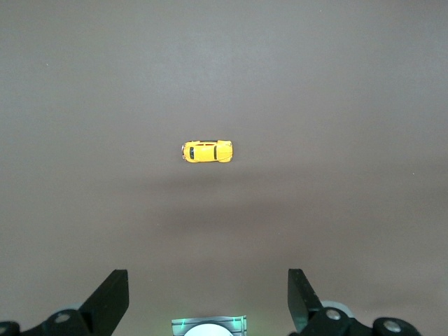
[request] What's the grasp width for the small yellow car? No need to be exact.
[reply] 5 cm
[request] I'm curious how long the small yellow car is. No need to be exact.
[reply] 11 cm
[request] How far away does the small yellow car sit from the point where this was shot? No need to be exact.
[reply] 57 cm
